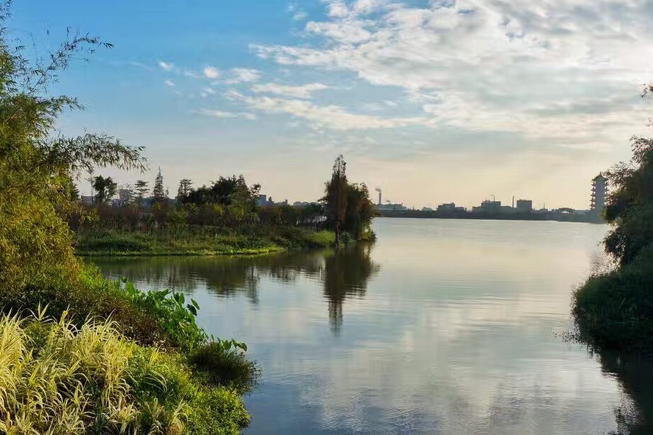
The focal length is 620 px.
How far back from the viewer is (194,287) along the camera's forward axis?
20391 millimetres

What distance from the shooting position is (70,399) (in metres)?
6.04

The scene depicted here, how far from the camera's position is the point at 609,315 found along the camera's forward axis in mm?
14439

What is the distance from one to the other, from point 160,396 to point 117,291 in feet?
15.9

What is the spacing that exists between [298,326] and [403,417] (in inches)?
254

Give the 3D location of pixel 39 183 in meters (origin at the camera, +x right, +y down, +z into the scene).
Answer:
(-3.98, -0.47, 8.65)

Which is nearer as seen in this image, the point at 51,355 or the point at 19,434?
the point at 19,434

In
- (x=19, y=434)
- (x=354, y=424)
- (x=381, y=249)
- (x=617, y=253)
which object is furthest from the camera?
(x=381, y=249)

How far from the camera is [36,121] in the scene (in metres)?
9.41

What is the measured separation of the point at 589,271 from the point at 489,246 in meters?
22.1

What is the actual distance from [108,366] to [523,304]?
14868mm

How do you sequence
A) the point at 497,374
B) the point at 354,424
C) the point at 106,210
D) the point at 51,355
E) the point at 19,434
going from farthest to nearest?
the point at 106,210 → the point at 497,374 → the point at 354,424 → the point at 51,355 → the point at 19,434

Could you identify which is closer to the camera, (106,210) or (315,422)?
(315,422)

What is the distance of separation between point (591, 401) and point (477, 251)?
35344 mm

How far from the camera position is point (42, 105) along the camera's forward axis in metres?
9.51

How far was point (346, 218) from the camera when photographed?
184 ft

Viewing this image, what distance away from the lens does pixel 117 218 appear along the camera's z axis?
3815cm

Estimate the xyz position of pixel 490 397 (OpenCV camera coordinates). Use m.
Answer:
(2.44, 2.69, 9.24)

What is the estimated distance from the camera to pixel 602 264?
31032 millimetres

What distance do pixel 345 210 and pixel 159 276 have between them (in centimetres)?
3164

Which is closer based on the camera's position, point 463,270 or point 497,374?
point 497,374

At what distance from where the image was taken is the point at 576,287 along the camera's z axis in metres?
23.0

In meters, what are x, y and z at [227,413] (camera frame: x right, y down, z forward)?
(-1.21, 2.41, 7.61)
